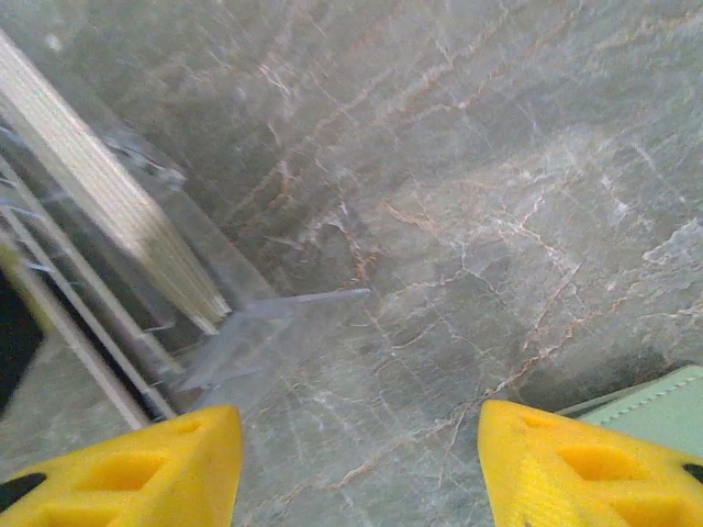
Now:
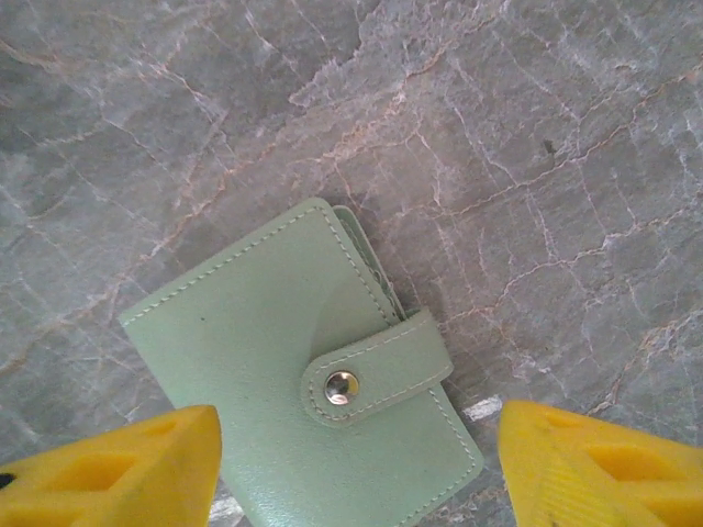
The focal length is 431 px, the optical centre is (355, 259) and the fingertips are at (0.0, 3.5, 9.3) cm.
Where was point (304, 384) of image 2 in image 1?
out of view
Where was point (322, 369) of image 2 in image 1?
out of view
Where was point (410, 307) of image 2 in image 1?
out of view
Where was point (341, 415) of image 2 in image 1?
out of view
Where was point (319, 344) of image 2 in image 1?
out of view
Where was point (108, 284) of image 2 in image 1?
[454, 412]
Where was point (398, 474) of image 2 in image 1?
out of view
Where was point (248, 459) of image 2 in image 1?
out of view
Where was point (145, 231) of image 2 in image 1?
[492, 368]
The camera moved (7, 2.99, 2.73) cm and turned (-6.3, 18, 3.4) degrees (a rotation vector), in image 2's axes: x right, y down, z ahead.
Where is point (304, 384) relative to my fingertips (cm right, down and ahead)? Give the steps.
In image 1: out of view, so can't triangulate
Depth by eye ≈ 12.6 cm
Right of the camera = (x - centre x) × depth / focal length = (304 - 355) × 12.6 / 431 = -1.5 cm
Down from the camera = (y - centre y) × depth / focal length = (384 - 259) × 12.6 / 431 = 3.7 cm
From the fingertips = (right, down, depth) - fingertips = (-1.5, 3.7, 12.6) - (0.0, 3.5, 9.3) = (-1.5, 0.2, 3.3) cm
Between the fingers? no
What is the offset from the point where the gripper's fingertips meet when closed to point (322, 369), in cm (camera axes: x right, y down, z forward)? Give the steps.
In image 1: out of view, so can't triangulate
Depth by eye ≈ 12.5 cm
Right of the camera = (x - centre x) × depth / focal length = (322 - 355) × 12.5 / 431 = -1.0 cm
Down from the camera = (y - centre y) × depth / focal length = (369 - 259) × 12.5 / 431 = 3.2 cm
From the fingertips = (right, down, depth) - fingertips = (-1.0, 3.2, 12.5) - (0.0, 3.5, 9.3) = (-1.0, -0.3, 3.2) cm
Between the fingers? no
